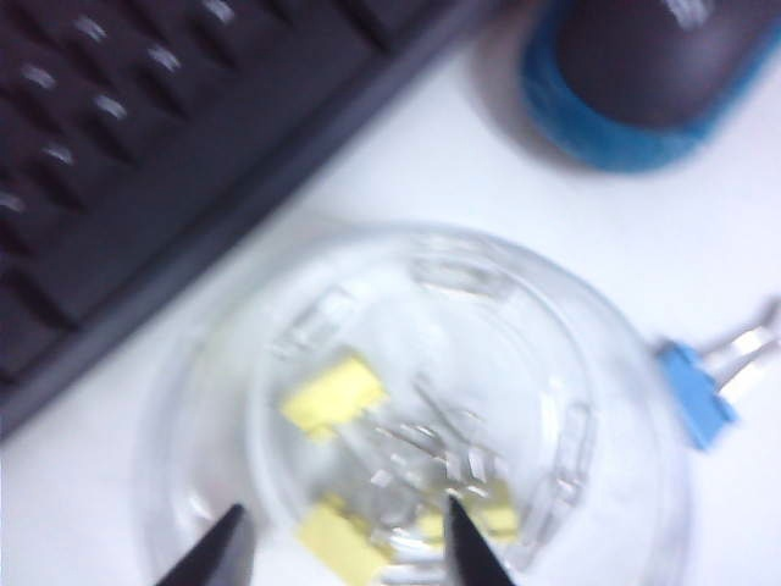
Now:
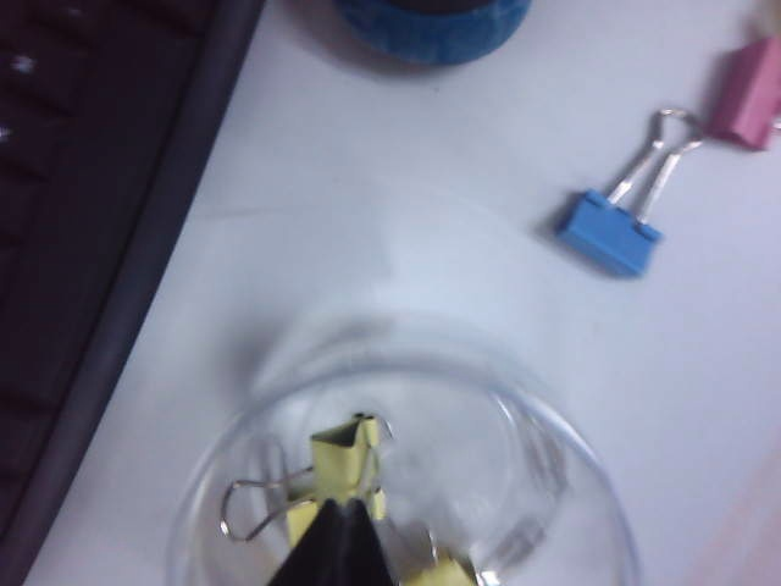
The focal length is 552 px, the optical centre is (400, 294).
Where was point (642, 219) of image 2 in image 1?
[724, 394]
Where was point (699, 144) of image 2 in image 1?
out of view
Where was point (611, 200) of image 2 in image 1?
[700, 365]
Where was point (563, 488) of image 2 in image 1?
out of view
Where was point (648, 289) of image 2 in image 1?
[702, 465]
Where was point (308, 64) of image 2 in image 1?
[469, 120]
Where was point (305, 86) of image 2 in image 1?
[458, 138]
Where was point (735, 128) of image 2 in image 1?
out of view
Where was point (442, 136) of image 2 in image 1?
[564, 235]
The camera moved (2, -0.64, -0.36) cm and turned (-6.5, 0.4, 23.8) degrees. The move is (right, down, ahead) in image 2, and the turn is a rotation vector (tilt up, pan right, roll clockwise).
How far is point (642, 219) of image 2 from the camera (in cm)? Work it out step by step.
In image 1: (724, 394)
Lens distortion: small
Without the rotation = (724, 394) rotated by (6.5, -0.4, -23.8) degrees = (719, 195)
Parallax in x = 719 - 642 = 77 px
Pixels from centre = 719 - 400 = 319 px
Depth = (focal length · move right - pixels from centre · move ahead) / parallax = (552 · 2 - 319 · (-0.36)) / 77 = (1104 - (-114.84)) / 77 = 1218.84 / 77 = 15.8 cm
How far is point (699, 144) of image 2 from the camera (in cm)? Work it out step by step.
In image 1: out of view, so can't triangulate
Estimated depth ≈ 16.0 cm
